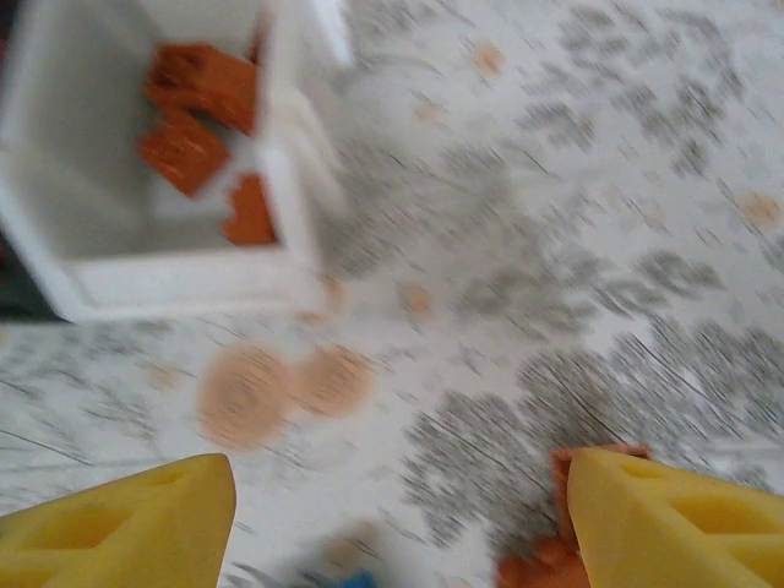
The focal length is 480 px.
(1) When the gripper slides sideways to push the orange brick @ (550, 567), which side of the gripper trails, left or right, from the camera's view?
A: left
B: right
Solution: A
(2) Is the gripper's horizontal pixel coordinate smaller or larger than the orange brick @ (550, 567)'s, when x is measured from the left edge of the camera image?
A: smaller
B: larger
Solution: A
